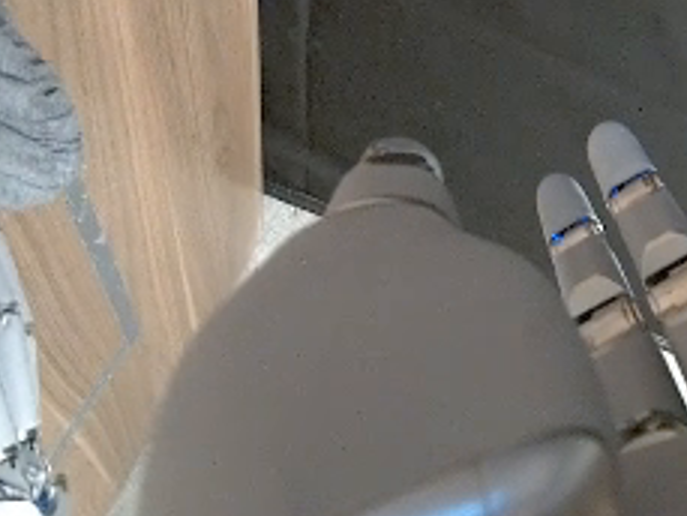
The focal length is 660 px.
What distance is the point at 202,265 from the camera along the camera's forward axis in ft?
2.658

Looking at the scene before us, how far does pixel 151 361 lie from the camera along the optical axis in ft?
2.547

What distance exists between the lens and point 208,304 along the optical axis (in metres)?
0.884

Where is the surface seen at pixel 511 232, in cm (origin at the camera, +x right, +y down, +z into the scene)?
(19.7, -2.8, 76.8)

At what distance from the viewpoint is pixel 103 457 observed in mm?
751

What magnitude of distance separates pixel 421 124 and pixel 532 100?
13.4cm

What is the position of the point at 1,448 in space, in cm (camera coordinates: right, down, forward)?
(-9.4, 5.2, 24.5)

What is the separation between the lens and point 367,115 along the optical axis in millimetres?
727

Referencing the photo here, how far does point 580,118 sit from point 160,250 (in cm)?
39.8

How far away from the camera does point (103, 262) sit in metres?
0.595

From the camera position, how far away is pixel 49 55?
442 millimetres

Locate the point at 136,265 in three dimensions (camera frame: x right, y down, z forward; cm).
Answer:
(-16.0, 0.5, 65.6)

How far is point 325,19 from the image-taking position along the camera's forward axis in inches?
25.49

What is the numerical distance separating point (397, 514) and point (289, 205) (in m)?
0.890

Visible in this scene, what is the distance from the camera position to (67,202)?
51.6cm

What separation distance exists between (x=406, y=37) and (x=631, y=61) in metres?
0.207
